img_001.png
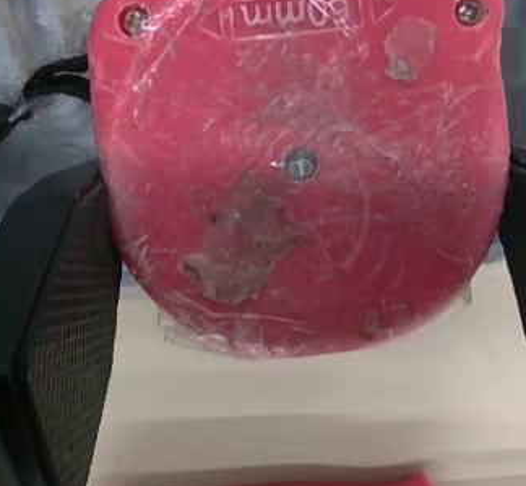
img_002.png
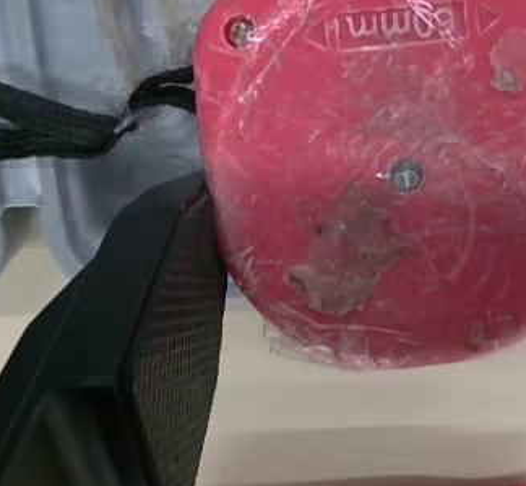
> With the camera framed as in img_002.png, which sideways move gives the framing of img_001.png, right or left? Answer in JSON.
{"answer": "right"}
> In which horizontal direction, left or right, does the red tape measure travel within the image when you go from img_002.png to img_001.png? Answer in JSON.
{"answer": "left"}
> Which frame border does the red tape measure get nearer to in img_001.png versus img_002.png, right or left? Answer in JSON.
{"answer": "left"}
